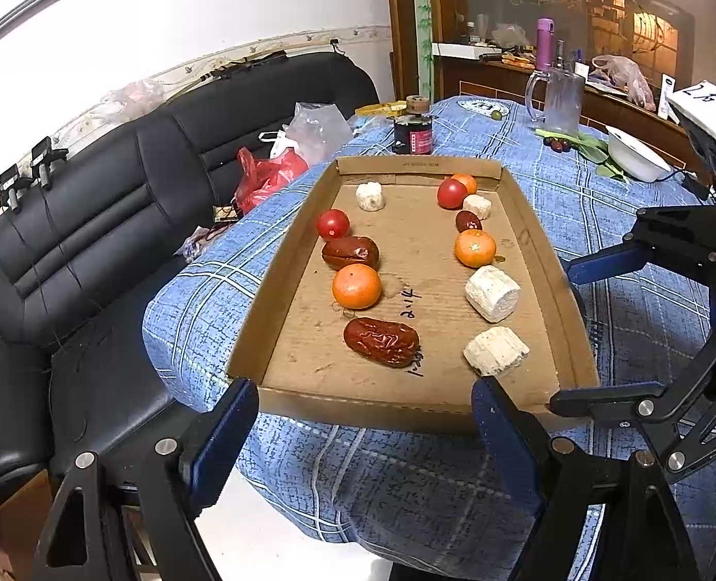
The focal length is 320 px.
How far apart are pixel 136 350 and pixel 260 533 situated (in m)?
0.594

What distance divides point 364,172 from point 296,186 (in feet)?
0.277

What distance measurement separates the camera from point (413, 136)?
413 mm

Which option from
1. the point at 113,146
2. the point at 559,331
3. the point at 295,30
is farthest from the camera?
the point at 295,30

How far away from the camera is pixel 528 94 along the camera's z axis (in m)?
0.462

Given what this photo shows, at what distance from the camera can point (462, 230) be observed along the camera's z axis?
279 mm

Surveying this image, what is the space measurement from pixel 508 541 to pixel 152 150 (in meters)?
1.178

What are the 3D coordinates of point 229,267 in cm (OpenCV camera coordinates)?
(-11.2, -2.0, 26.2)

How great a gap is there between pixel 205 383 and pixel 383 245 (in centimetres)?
18.7

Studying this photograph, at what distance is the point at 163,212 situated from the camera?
0.877 meters

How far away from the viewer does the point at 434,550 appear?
12.4cm

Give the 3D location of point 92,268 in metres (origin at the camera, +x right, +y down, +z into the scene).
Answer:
(-0.845, -0.072, 0.752)

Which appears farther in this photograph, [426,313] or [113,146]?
[113,146]

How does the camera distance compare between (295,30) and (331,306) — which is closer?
(331,306)

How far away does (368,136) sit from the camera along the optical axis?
18.67 inches

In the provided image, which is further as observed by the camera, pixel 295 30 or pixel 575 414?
pixel 295 30

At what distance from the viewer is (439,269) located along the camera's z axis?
25.4 centimetres

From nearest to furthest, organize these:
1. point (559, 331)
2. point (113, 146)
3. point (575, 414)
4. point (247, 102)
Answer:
point (575, 414)
point (559, 331)
point (113, 146)
point (247, 102)

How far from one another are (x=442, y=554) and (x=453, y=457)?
5.8cm

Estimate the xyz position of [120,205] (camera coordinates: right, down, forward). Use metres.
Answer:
(-0.757, -0.272, 0.785)

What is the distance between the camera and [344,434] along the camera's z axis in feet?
0.555

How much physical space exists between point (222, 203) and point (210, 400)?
0.935m

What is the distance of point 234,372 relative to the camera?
16.4 cm
